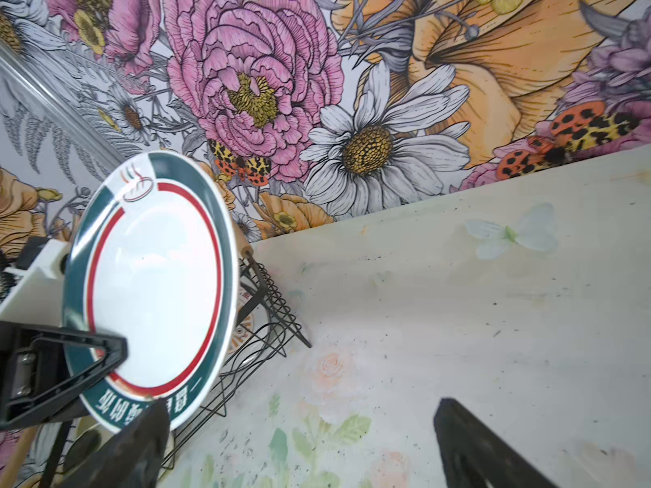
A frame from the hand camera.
> Estimate the depth separation of the spot at pixel column 588, row 238 relative to the held plate at column 156, row 291. Report lengths in mm. A rough figure will do. Say it as you would aloud.
one hundred fifty-eight millimetres
> What distance separates the held plate at column 156, row 291 from the spot at pixel column 361, row 258 in mm? A rough figure will do. Say it as you would aloud.
three hundred ninety-one millimetres
> From where this photo was taken, how far away is the spot at pixel column 345, row 307 in mm? A rough figure will do. Say it as you would aloud.
four hundred seventy-three millimetres
> What is the depth value of the spot at pixel column 361, row 258 in mm? A rough figure will do. Say it as you would aloud.
five hundred thirty-one millimetres
> Which lies at the greater depth: the spot at pixel column 585, row 110 or the spot at pixel column 53, row 284?
the spot at pixel column 585, row 110
